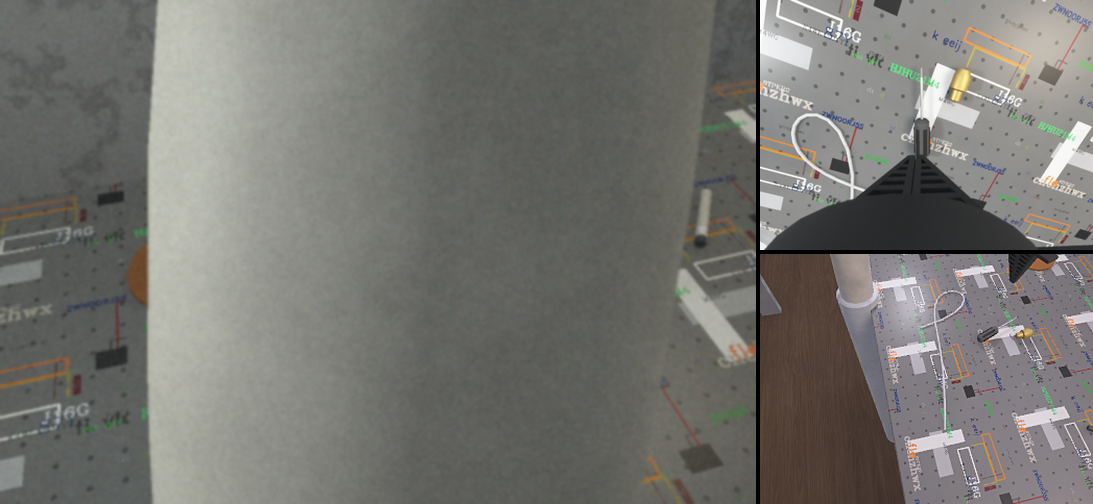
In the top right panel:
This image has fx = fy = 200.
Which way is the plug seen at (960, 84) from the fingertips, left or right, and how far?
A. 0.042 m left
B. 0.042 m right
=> B.
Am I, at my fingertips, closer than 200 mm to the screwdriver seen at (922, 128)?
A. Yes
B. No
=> A.
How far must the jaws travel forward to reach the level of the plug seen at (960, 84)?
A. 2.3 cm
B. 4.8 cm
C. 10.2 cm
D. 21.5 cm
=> C.
